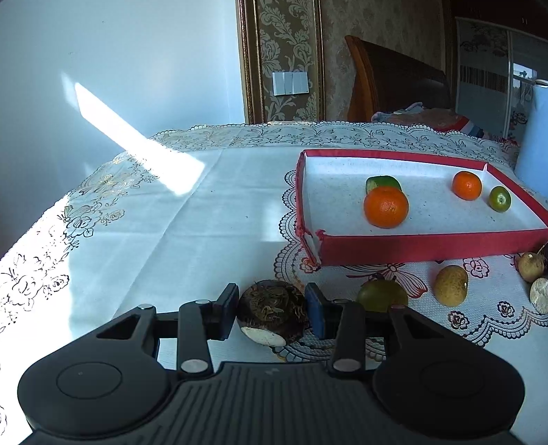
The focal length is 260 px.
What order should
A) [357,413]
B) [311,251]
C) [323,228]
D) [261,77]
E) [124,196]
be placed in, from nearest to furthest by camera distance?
[357,413], [311,251], [323,228], [124,196], [261,77]

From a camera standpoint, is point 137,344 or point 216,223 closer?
point 137,344

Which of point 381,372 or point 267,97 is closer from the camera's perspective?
point 381,372

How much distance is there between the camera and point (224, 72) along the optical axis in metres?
0.778

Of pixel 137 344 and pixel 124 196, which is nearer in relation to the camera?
pixel 137 344

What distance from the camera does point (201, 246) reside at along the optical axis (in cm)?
23.1

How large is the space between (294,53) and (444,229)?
92.6 cm

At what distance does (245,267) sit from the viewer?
0.676 ft

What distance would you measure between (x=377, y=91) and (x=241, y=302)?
1.361 metres

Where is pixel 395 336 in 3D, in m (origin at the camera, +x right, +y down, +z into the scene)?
(0.040, 0.037, 0.073)

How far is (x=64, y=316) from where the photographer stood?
153 mm

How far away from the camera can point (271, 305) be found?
128mm

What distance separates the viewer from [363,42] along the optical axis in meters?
1.073

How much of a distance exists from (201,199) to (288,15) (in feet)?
2.990

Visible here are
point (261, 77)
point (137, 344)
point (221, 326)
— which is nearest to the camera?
point (137, 344)

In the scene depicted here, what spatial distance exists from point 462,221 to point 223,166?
0.345m

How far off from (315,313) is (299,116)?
1.022m

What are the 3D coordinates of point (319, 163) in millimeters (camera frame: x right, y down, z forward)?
(62, -80, 347)

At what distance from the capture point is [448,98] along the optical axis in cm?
206.0

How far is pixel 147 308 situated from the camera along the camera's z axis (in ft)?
0.292

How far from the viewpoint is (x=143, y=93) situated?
0.677 metres

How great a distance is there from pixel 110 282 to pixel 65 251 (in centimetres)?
10.8

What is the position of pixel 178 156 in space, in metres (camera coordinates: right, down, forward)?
(-0.182, -0.126, 0.465)
